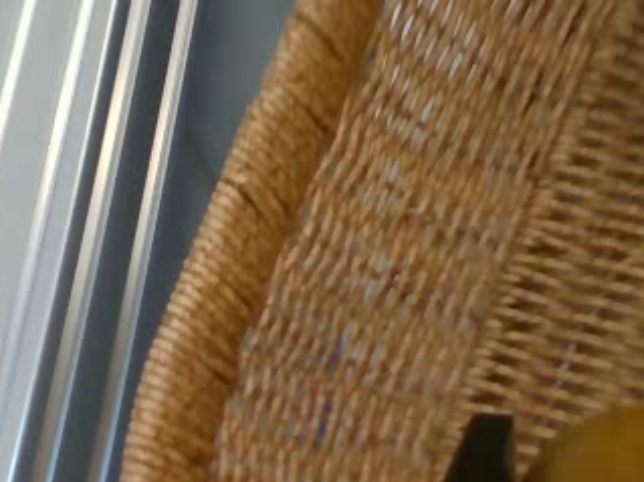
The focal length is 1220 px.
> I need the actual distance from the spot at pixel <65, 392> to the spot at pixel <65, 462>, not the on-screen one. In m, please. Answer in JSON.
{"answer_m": 0.025}
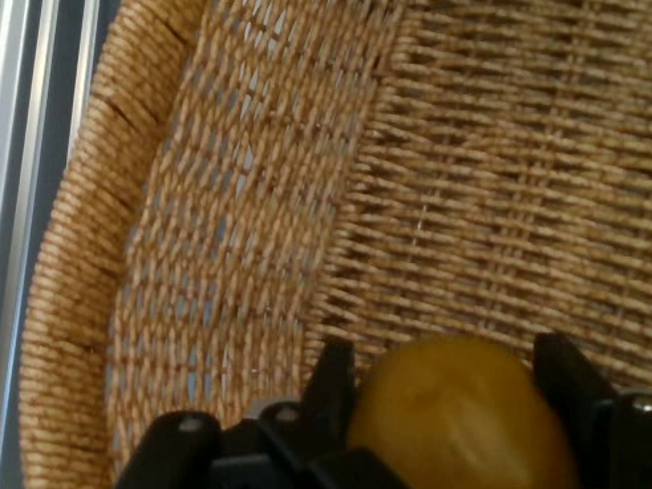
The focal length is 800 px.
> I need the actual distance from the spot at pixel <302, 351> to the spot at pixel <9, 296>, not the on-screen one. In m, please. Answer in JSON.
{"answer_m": 0.176}
